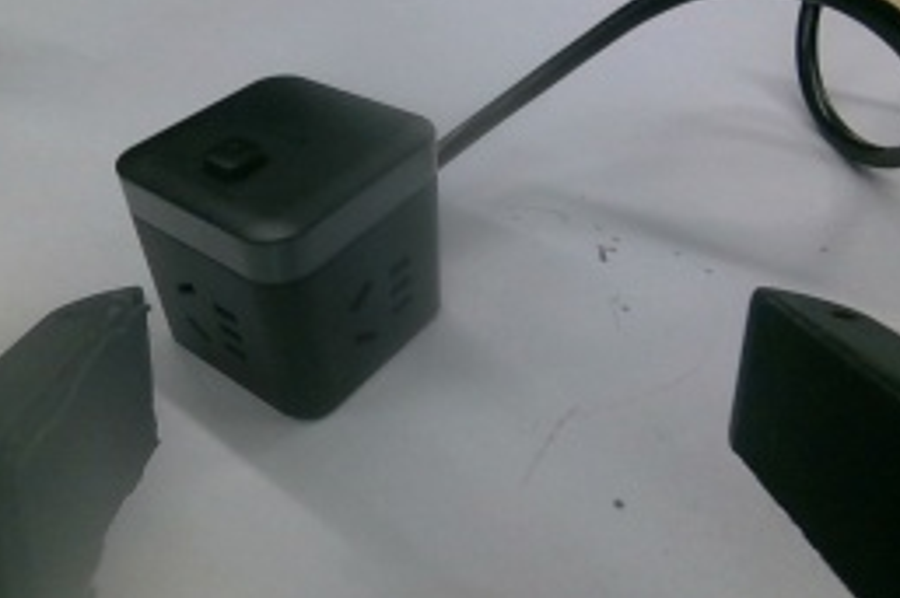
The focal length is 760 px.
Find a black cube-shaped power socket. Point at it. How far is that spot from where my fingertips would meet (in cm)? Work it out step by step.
Where the fingertips would meet: pixel (433, 323), depth: about 11.2 cm
Black cube-shaped power socket: pixel (278, 190), depth: about 16.3 cm
Ahead = object depth - fingertip depth = 16.3 - 11.2 = 5.1 cm
Right of the fingertips: about -2.9 cm
Down from the fingertips: about -2.5 cm
Total distance = sqrt(ahead^2 + right^2 + down^2) = sqrt(5.1^2 + (-2.9)^2 + (-2.5)^2) = 6.4 cm
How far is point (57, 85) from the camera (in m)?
0.35
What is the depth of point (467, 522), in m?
0.16
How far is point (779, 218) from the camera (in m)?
0.23
